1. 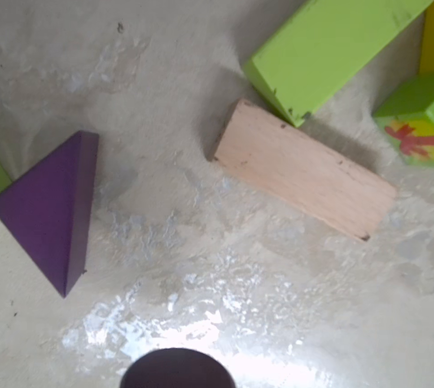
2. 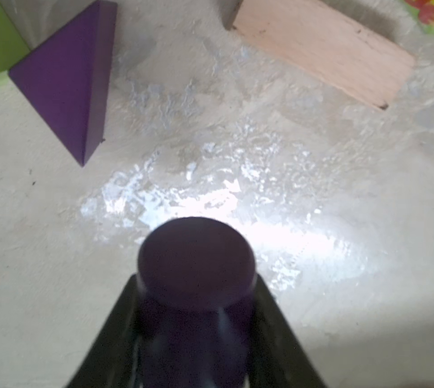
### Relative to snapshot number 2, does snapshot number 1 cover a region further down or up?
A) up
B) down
A

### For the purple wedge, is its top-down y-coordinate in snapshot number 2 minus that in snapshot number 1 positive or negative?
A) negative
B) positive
A

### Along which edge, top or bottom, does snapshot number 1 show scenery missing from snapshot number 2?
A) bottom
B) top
B

